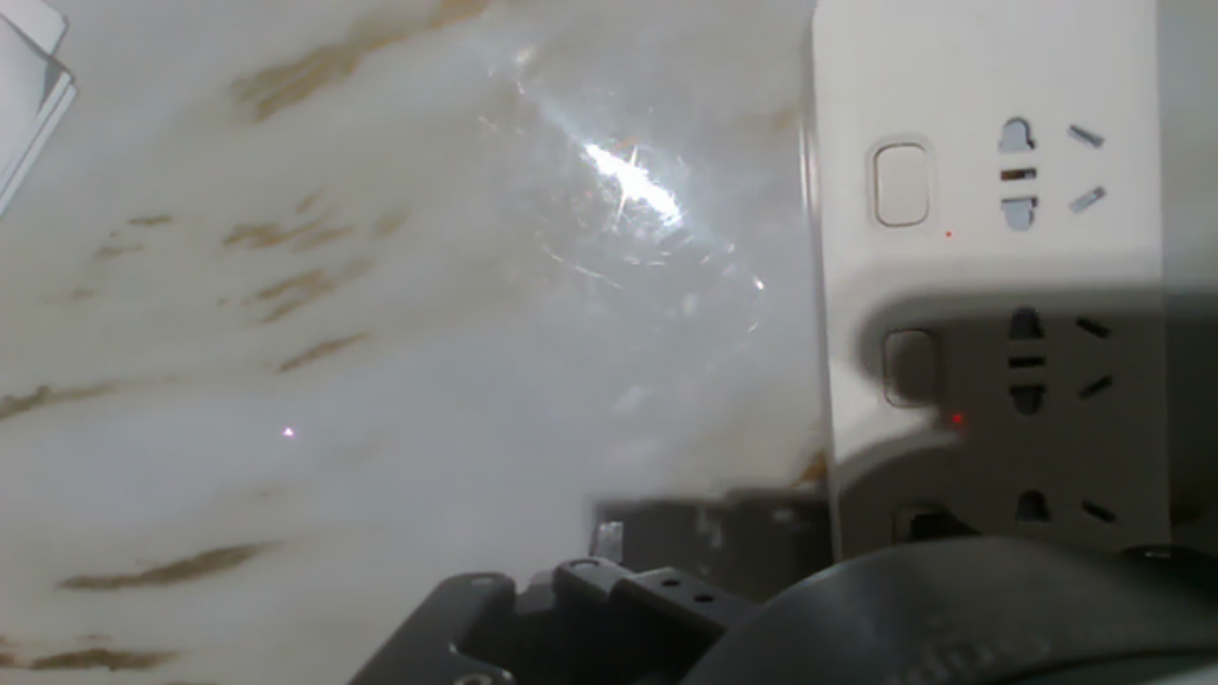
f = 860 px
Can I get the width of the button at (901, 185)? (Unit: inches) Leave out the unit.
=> 0.5
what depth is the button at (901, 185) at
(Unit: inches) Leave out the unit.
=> 8.0
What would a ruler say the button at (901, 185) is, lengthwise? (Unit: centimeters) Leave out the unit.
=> 1.9
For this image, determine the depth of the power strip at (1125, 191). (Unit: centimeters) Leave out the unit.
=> 19.7
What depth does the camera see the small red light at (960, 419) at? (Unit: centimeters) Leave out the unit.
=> 20.6
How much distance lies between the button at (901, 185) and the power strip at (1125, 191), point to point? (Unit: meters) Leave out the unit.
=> 0.049
